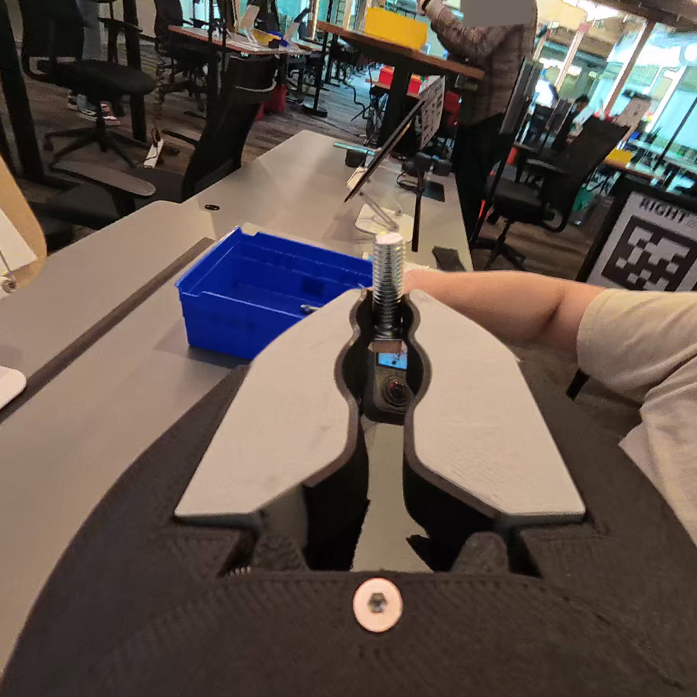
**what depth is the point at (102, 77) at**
235.2 cm

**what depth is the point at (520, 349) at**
196.7 cm

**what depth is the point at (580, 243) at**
373.0 cm

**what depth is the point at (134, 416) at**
49.1 cm

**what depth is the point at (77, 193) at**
139.8 cm

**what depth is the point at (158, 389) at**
52.5 cm

